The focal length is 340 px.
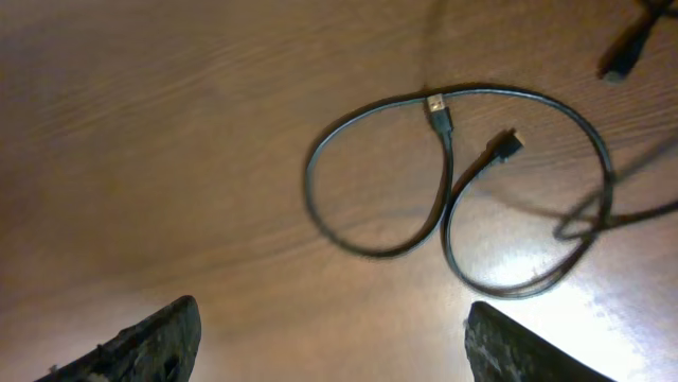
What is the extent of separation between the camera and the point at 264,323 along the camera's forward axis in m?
0.323

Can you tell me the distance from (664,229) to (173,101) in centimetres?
44.1

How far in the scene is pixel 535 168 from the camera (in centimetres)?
29.2

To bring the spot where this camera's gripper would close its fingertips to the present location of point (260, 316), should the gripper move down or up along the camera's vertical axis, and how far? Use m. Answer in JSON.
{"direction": "down", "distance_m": 0.084}

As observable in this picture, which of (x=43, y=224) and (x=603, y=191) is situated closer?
(x=603, y=191)

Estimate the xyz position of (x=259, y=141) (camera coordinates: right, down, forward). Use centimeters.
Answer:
(-6.8, -4.3, 30.3)

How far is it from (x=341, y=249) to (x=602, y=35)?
0.915 ft

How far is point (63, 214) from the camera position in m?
0.323

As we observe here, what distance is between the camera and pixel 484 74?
286 millimetres

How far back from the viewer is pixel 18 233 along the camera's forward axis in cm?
32.8

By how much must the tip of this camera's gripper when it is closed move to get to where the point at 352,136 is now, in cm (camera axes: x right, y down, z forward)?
(1.4, -8.2, 20.3)

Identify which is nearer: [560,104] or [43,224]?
[560,104]

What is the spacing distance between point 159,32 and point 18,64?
136 millimetres

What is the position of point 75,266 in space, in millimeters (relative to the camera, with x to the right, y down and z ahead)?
(-251, 74, 328)

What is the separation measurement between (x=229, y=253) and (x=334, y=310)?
110 mm

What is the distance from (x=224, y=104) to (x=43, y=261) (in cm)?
23.6

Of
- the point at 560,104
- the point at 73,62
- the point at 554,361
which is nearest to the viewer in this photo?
the point at 554,361

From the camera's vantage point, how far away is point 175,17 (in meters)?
0.295

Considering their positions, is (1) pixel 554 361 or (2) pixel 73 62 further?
(2) pixel 73 62

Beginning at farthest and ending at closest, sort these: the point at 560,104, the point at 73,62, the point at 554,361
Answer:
the point at 73,62
the point at 560,104
the point at 554,361

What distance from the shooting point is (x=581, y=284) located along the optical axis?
0.301 meters

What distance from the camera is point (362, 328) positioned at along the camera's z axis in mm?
318

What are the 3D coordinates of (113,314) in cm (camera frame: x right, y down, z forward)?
(-21.6, 12.1, 33.2)

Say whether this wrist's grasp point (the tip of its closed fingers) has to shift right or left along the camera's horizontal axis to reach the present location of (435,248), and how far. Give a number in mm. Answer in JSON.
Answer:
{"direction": "right", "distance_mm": 89}

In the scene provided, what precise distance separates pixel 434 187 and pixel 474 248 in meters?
0.065

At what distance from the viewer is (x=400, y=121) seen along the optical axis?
11.58 inches

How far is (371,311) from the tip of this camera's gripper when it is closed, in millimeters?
236
